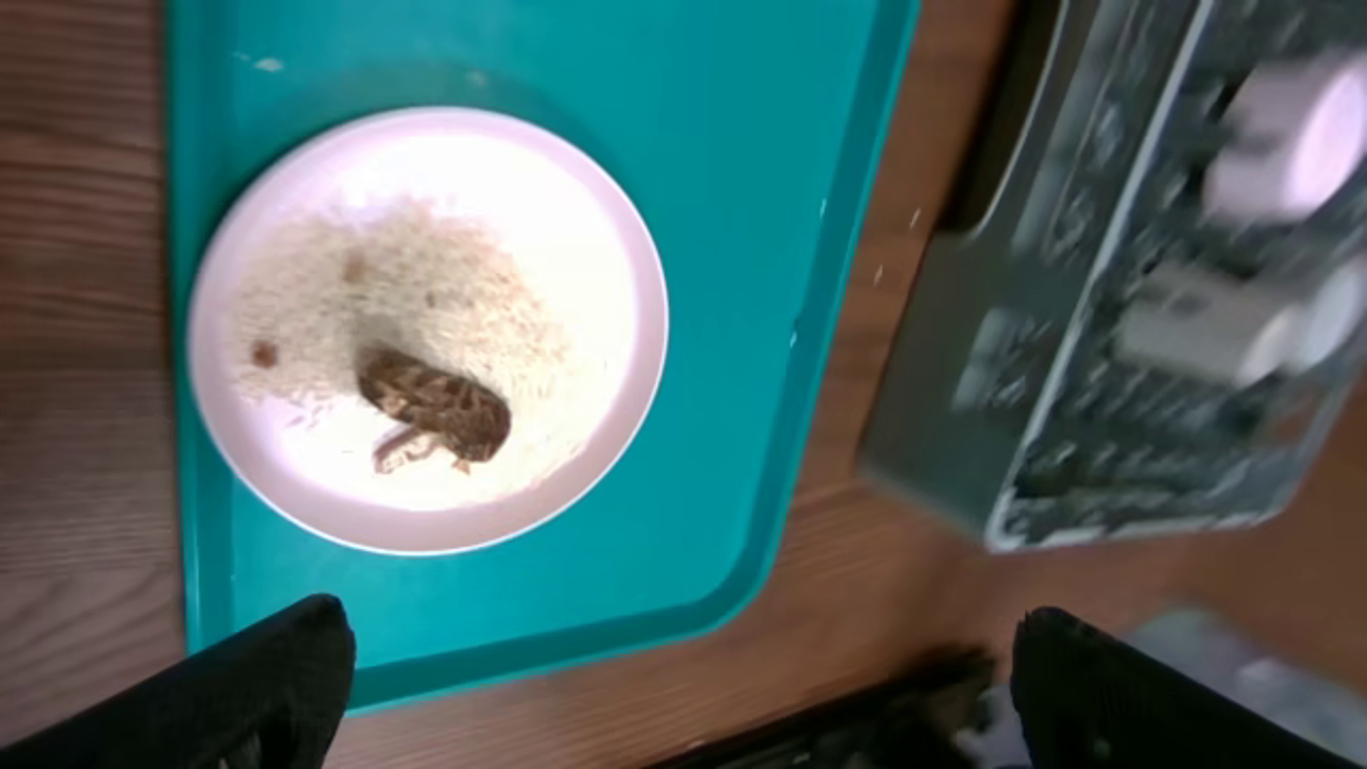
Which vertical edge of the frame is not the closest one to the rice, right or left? right
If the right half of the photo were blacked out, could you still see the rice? yes
